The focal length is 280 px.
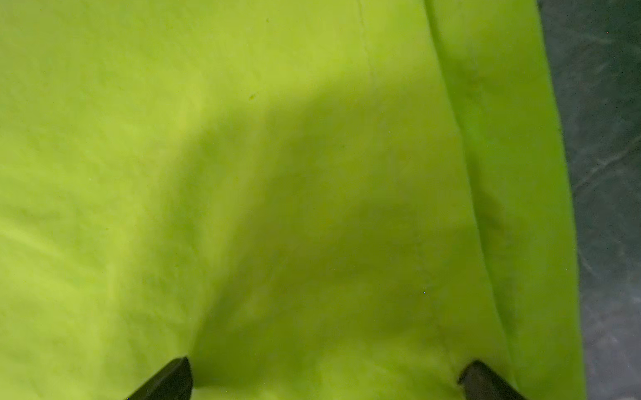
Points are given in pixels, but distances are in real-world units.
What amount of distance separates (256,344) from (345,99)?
3.25 inches

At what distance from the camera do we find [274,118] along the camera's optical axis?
88mm

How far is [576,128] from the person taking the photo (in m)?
0.084

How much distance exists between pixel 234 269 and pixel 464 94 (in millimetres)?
90

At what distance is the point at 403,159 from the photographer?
88mm

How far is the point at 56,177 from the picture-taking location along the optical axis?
0.091 metres

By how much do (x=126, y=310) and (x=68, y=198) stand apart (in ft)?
0.127

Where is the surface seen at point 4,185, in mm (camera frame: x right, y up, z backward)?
(-100, 4, -92)

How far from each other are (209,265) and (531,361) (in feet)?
0.357

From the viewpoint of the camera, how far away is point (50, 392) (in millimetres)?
97

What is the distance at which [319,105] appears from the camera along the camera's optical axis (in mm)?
88

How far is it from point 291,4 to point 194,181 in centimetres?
5.8

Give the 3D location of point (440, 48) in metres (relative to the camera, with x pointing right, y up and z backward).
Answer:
(0.036, 0.042, -0.084)

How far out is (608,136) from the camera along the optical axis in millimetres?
83

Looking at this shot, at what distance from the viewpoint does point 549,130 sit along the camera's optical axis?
0.275ft

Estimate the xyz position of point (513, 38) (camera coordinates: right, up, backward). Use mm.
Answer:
(56, 44, -82)

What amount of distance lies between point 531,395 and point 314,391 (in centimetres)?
7.1

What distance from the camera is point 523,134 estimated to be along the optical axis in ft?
0.275
